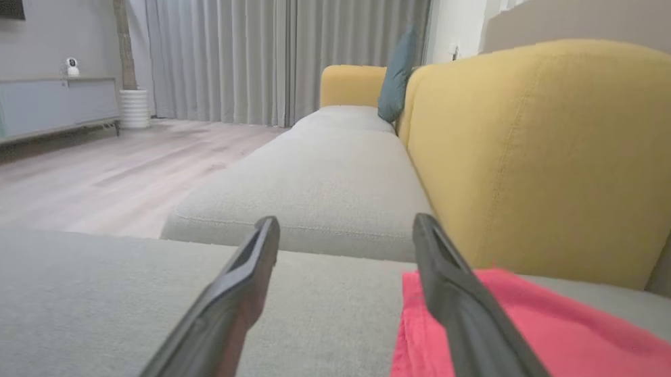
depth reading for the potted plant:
2.96 m
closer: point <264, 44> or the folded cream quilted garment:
not visible
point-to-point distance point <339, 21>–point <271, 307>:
3.64 m
